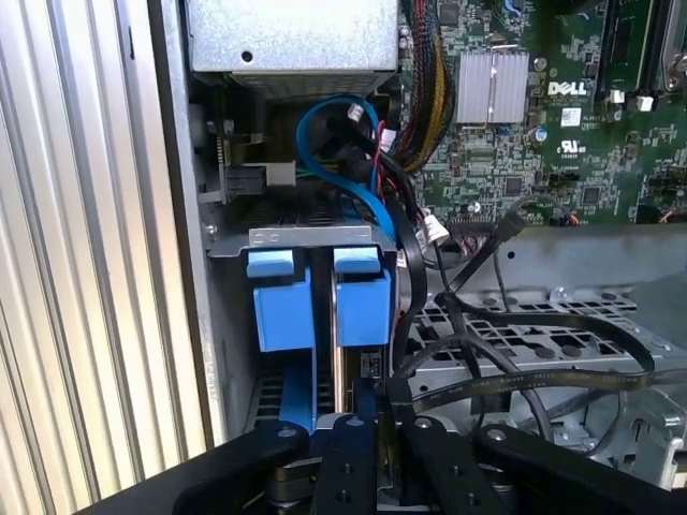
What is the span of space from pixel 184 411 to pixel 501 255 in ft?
0.919

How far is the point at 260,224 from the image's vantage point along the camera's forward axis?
0.164 metres

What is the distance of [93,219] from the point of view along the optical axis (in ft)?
0.967

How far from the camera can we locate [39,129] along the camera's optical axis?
0.906 feet

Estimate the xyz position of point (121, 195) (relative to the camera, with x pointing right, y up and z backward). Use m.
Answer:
(-0.154, 0.046, -0.292)

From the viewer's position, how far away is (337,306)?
16.0 cm

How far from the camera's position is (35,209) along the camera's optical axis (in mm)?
290

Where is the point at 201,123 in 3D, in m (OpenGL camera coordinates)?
(-0.048, 0.047, -0.143)

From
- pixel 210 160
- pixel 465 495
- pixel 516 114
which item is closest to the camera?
pixel 465 495

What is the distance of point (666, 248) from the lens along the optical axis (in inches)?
12.87

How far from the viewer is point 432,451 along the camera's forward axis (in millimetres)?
97

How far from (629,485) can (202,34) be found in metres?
0.152

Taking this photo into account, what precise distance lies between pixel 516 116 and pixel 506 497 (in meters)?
0.241

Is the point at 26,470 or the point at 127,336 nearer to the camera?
the point at 127,336

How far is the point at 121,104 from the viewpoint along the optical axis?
27.7 centimetres

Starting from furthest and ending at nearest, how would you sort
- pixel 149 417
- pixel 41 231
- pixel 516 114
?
1. pixel 149 417
2. pixel 41 231
3. pixel 516 114

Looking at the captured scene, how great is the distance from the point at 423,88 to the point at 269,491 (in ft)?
0.583

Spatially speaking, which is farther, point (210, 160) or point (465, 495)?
point (210, 160)

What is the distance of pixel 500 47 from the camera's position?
0.853ft

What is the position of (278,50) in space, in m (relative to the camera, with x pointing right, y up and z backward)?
(-0.020, 0.063, -0.126)

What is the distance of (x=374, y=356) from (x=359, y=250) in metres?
0.047

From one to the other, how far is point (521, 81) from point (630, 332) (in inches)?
6.95

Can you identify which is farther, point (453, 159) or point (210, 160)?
point (453, 159)
